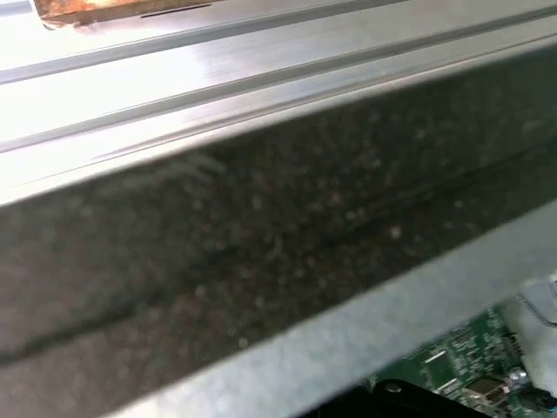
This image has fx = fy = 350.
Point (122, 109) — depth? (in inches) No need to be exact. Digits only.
8

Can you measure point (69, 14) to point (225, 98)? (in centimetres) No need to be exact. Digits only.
10

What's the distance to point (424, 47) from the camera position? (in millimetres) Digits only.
245

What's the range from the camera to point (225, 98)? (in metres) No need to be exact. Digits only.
0.21

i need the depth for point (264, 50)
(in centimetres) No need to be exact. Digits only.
22

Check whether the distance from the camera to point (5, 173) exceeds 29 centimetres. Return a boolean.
False

